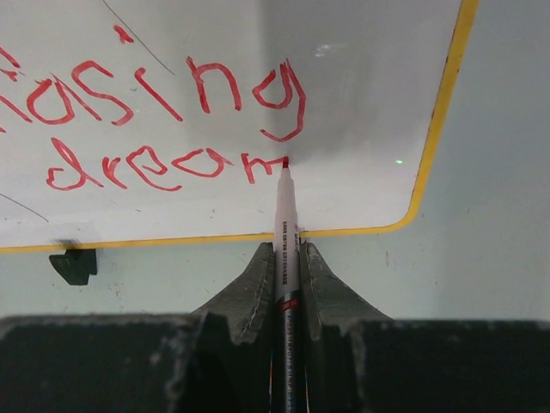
Is the point at (369, 151) or is the point at (541, 150) the farther one from the camera?
Answer:
point at (541, 150)
When you look at this photo, can you tell me which of the two, the point at (9, 85) or the point at (79, 209), is positioned farther away from the camera that took it?
Answer:
point at (79, 209)
distance the point at (541, 150) and the point at (369, 151)
Measure in centimetres. Just the number.
Answer:
14.5
For the point at (418, 177) and the point at (275, 333), which is farther from the camera?
Answer:
point at (418, 177)
How far away from the viewer does the point at (424, 165) sit, in centimetres? Just the number.
Answer:
18.3
Please give distance of the point at (275, 333) from the point at (424, 165). Measure in centimetres. Just the number.
Answer:
12.3
Distance, the point at (418, 177) to the point at (9, 85), in centimetres? Just the number.
Answer:
19.1
